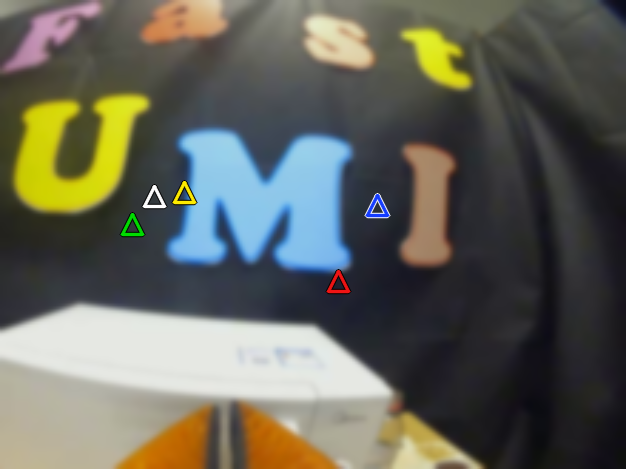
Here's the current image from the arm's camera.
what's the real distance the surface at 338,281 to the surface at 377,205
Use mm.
roughly 183 millimeters
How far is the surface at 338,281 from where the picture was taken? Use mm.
roughly 619 millimeters
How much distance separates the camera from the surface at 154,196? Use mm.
roughly 560 millimeters
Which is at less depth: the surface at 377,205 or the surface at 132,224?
the surface at 132,224
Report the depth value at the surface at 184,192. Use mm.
roughly 574 millimeters
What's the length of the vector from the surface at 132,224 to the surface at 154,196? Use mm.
roughly 69 millimeters
